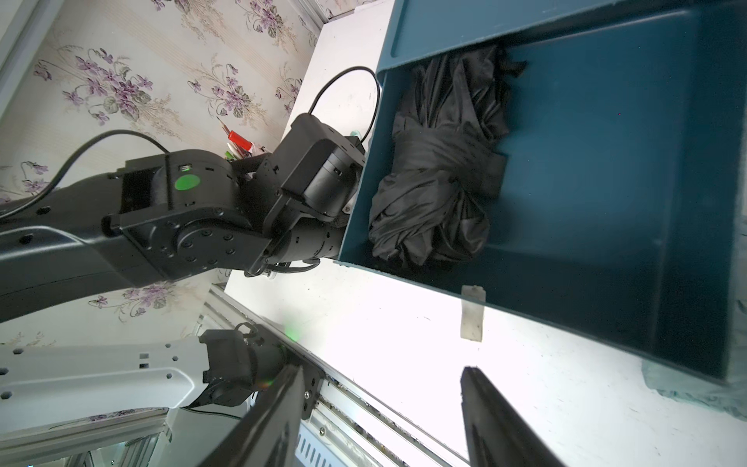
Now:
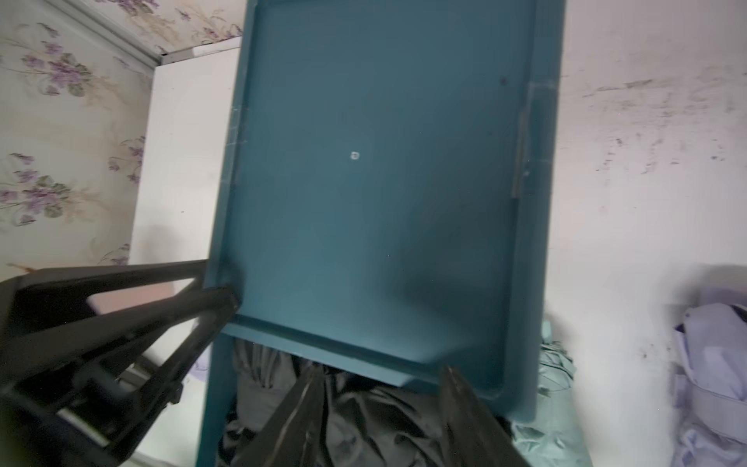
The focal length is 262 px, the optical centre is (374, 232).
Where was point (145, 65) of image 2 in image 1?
[316, 25]
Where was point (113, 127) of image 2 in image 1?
[285, 65]
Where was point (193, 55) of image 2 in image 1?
[354, 11]
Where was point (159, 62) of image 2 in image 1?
[326, 22]
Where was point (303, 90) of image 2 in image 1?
out of view
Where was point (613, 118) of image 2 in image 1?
out of view
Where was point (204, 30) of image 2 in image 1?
out of view
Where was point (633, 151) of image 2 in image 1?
out of view
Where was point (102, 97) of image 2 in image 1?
[285, 41]
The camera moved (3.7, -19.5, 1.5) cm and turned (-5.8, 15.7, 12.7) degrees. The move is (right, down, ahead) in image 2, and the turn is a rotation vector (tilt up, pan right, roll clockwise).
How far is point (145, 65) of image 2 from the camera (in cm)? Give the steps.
Match in image 1: (316, 25)
Lens distortion: small, but non-square pixels can throw off triangulation
Estimated depth ≈ 57.0 cm
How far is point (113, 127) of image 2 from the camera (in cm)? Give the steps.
Match in image 1: (285, 65)
Lens distortion: small, but non-square pixels can throw off triangulation
Estimated depth ≈ 54.2 cm
